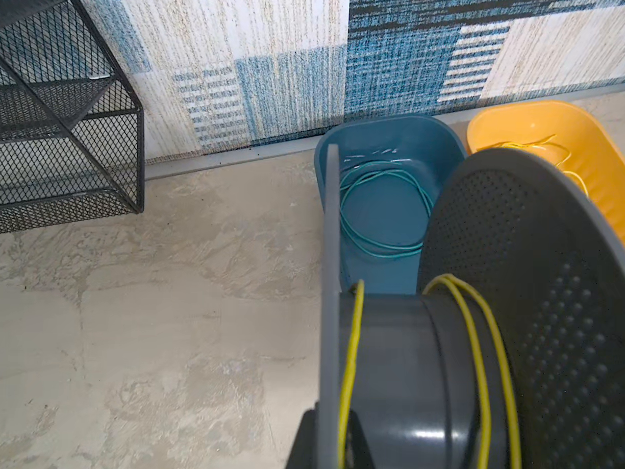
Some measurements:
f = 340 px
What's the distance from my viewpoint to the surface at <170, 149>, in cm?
Around 46.4 cm.

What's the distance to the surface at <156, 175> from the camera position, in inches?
It's about 17.6 in away.

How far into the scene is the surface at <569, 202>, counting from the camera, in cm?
Approximately 8.5 cm.

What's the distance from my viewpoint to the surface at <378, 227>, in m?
The surface at <378, 227> sits about 0.399 m away.

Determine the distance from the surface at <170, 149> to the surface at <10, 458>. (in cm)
About 33.2 cm apart.

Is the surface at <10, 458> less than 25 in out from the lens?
yes

